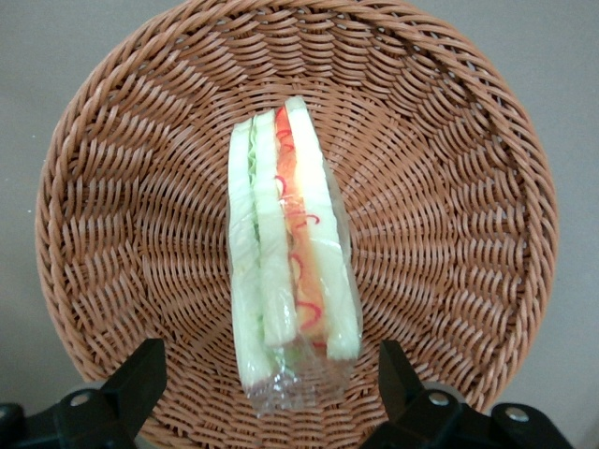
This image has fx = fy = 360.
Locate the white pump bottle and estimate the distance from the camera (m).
This image doesn't seem to have a white pump bottle in it.
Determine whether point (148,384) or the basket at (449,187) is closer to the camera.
Point (148,384) is the nearer one.
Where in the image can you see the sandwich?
(291,243)
